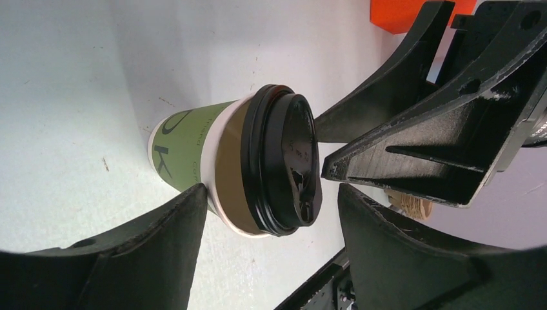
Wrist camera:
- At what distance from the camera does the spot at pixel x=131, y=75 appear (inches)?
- Around 8.1 inches
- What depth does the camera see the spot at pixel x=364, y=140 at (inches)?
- Around 5.8 inches
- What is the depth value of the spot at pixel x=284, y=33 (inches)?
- Around 12.6 inches
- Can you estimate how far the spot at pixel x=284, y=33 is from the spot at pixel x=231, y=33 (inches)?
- Around 3.1 inches
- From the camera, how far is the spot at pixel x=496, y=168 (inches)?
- Around 6.0 inches
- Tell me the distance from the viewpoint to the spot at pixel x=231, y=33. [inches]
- Around 10.5 inches
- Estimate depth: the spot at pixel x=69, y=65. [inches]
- Around 7.0 inches
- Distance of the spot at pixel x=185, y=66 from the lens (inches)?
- Around 9.3 inches
